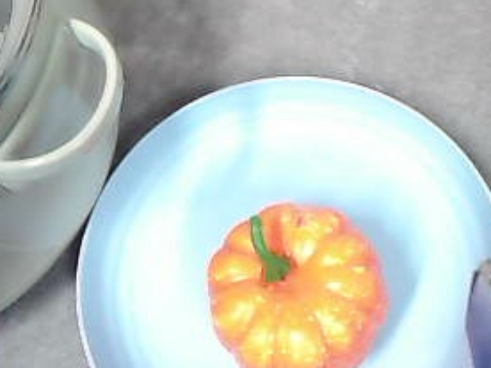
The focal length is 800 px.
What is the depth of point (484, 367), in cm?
12.3
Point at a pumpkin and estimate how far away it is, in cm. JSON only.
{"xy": [296, 296], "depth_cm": 32.9}
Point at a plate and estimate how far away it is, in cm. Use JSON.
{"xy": [399, 178], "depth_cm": 39.9}
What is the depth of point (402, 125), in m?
0.397
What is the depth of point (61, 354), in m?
0.392
